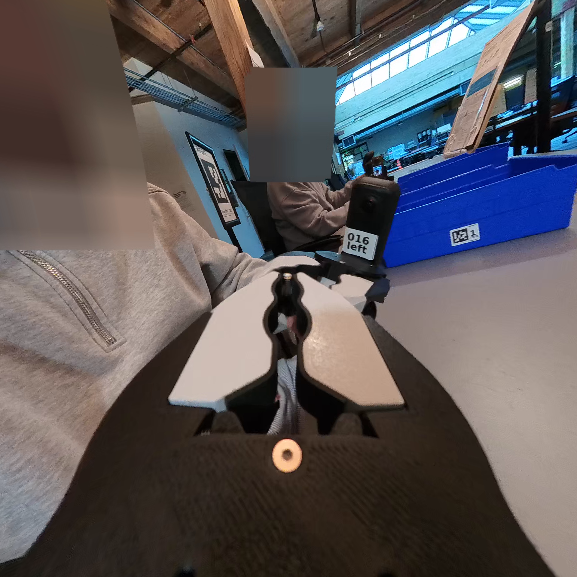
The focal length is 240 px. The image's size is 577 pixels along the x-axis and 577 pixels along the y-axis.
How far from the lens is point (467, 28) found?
15.008ft

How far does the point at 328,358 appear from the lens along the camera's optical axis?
0.078 metres

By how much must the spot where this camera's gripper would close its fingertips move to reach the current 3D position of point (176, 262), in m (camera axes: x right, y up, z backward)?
(-0.162, 0.031, -0.205)

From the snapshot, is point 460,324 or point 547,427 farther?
point 460,324

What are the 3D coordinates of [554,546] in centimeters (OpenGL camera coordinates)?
(12.9, -12.4, -11.7)

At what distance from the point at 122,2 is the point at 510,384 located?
13.962ft

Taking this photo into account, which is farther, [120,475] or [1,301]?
[1,301]

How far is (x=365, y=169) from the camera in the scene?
8.791 ft

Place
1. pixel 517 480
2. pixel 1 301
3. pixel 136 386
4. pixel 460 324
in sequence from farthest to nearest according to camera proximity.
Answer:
pixel 460 324
pixel 1 301
pixel 517 480
pixel 136 386

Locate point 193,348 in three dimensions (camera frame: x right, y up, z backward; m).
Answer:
(-0.031, -0.020, -0.080)

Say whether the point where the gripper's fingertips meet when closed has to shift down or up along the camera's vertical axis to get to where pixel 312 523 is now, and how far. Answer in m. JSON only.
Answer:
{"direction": "down", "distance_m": 0.048}

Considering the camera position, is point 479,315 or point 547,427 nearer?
point 547,427

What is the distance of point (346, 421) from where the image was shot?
6.0cm

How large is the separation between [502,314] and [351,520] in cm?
31.3

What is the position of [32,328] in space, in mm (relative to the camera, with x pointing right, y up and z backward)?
(-209, -32, -198)

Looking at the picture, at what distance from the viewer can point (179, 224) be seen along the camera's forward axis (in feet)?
1.196

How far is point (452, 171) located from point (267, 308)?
92.6 centimetres

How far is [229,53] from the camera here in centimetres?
163.0

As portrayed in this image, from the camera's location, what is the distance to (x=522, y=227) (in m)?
0.384

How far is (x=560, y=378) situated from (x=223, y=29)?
7.671 feet

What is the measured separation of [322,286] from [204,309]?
286 mm

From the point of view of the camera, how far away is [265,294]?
0.108 m

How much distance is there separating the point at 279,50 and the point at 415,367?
19.421ft

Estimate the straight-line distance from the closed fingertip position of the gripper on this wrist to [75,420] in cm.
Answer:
21.5

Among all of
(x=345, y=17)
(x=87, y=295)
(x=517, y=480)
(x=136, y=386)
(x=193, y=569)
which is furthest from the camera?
(x=345, y=17)

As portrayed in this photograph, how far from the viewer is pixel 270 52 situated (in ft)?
13.839

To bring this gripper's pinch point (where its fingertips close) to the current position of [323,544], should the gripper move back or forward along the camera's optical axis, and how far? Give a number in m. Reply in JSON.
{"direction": "back", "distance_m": 0.106}
